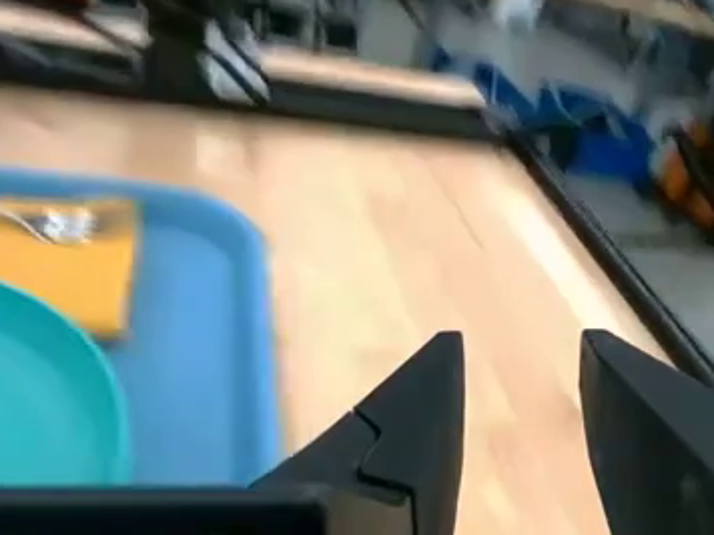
what depth is the fork located at column 51, row 225 at
I'd estimate 0.43 m.
what depth is the surface at column 251, row 409 at
I'd estimate 0.35 m.
what depth is the surface at column 139, row 57 at
I'd estimate 0.62 m.
what depth is the surface at column 307, row 25 at
I'd estimate 2.18 m.
what depth is the surface at column 436, row 49 at
I'd estimate 2.66 m.
what depth is the surface at column 674, row 149 at
I'd estimate 2.60 m.
Which one is farther, camera-wise: the surface at column 207, row 431 or the surface at column 690, row 281?
The surface at column 690, row 281 is farther.
